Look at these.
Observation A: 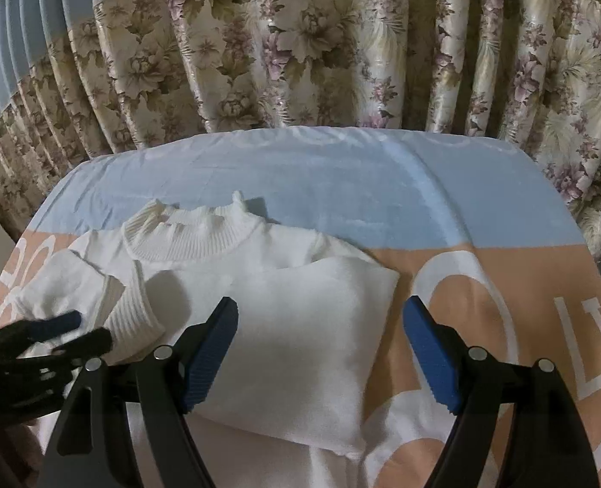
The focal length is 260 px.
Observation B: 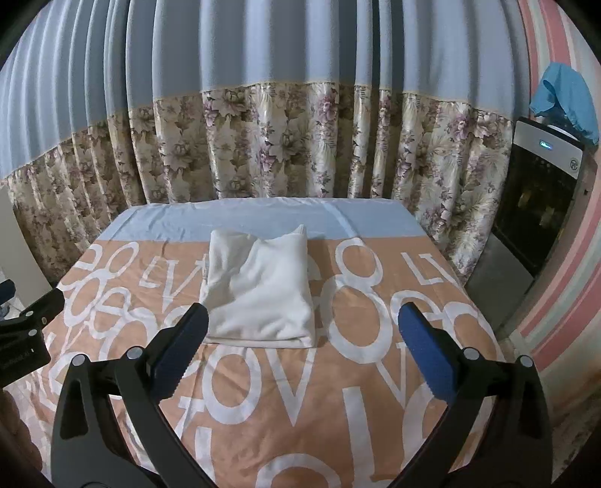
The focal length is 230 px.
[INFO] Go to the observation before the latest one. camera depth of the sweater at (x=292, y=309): 19 cm.
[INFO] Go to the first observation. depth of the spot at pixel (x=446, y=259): 21 cm.
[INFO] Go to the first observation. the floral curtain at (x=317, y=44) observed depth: 44 cm.
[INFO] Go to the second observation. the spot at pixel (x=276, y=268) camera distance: 39 cm.
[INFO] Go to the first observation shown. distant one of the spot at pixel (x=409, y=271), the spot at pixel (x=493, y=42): The spot at pixel (x=493, y=42).
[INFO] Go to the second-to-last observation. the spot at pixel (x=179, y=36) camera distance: 41 cm.
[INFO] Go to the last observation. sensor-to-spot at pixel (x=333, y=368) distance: 29 cm.
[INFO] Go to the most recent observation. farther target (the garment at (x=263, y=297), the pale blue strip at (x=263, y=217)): The pale blue strip.
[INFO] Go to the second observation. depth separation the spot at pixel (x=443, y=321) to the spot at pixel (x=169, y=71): 26 cm.
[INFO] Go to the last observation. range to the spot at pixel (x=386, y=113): 71 cm.
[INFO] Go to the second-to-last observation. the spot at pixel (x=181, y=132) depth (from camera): 67 cm.
